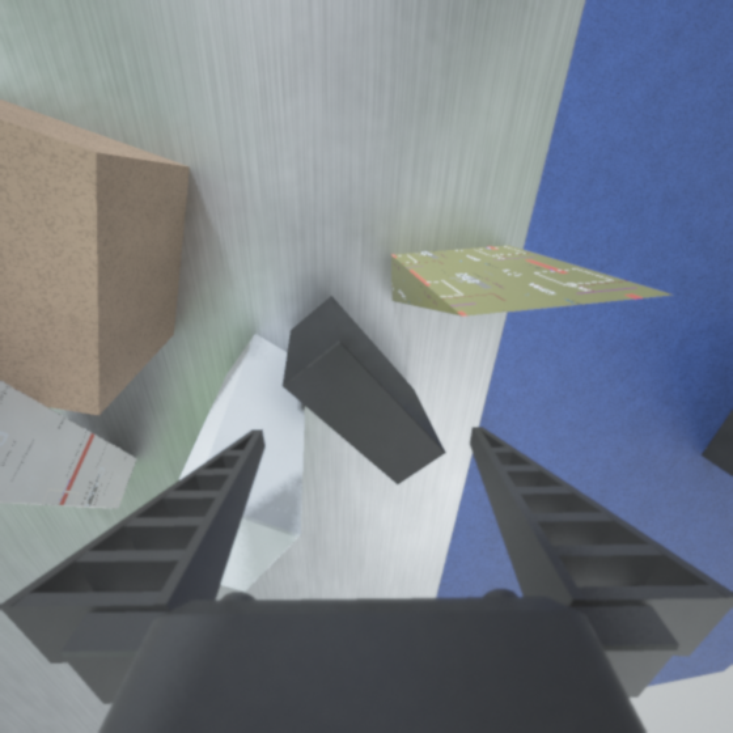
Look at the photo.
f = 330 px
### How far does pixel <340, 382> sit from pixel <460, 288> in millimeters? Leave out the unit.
69

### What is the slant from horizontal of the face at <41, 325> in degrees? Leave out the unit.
0

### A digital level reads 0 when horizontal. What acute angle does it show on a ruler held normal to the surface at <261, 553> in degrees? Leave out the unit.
90

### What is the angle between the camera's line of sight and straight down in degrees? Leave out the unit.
30

